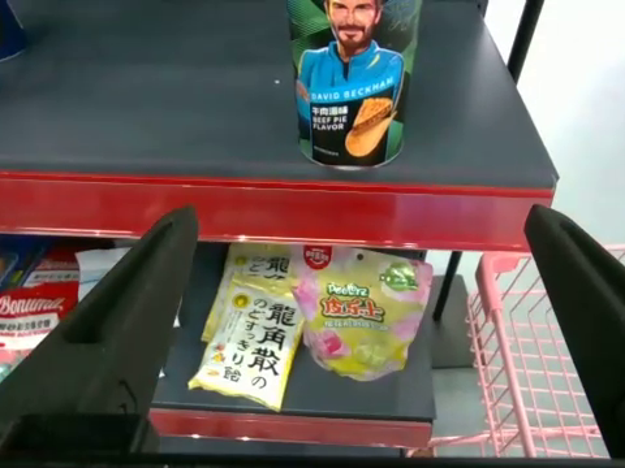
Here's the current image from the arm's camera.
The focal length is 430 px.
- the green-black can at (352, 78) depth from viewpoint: 20.1 cm
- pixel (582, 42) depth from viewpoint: 245.1 cm
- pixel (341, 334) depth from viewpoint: 54.6 cm
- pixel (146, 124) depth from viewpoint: 28.7 cm
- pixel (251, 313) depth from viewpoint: 63.9 cm
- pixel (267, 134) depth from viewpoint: 27.1 cm
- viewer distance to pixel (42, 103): 31.4 cm
